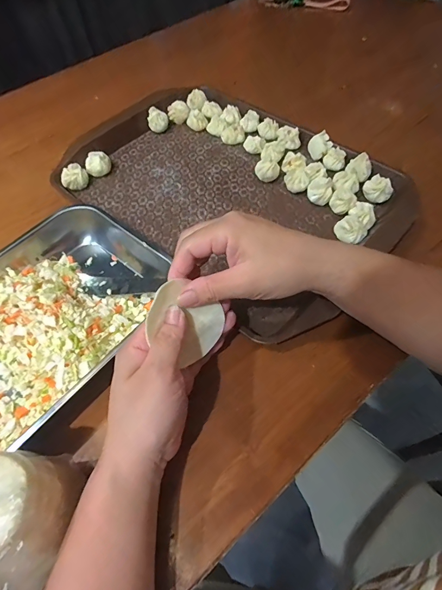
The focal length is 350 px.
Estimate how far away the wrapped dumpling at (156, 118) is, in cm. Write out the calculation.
Edges: (157, 108), (157, 134)
Real span ~ 3.8 cm
Apparent span = 134 - 108 = 26 px
Depth = focal length * real span / apparent span = 350 * 3.8 / 26 = 51.2 cm
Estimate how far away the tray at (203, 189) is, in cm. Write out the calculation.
Edges: (89, 131), (333, 319)
Real span ~ 39.0 cm
Apparent span = sqrt((333 - 89)**2 + (319 - 131)**2) = 308 px
Depth = focal length * real span / apparent span = 350 * 39.0 / 308 = 44.3 cm
